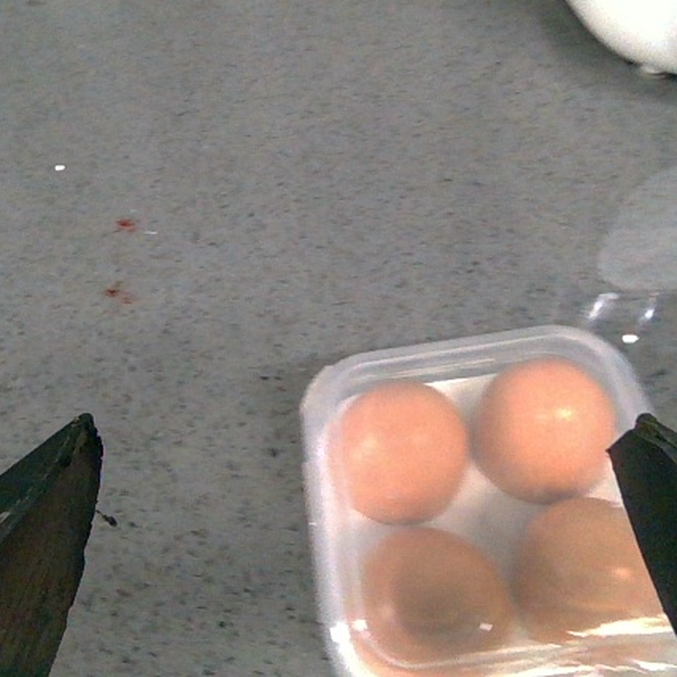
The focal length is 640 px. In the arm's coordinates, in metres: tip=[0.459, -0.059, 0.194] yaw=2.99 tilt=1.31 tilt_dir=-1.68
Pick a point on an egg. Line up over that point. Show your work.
Egg: pixel (544, 423)
Going straight down, the gripper lands at: (370, 610)
Gap right in the image ≈ 0.052 m
Gap up in the image ≈ 0.045 m
Image right, in the arm's axes = (cos(yaw), sin(yaw)) = (cos(2.99), sin(2.99)) = (-0.989, 0.151)
Image up, in the arm's axes = (-sin(yaw), cos(yaw)) = (-0.151, -0.989)
Move = gap right × image right + gap up × image up = 0.052 × (-0.989, 0.151) + 0.045 × (-0.151, -0.989) = (-0.058, -0.037) m
New position = tip + move = (0.459, -0.059) + (-0.058, -0.037) = (0.401, -0.096) m
Distance to move = √((-0.058)² + (-0.037)²) = 0.069 m
Lined up before moving (within 0.02 m)? 0.069 ≥ 0.02, so no
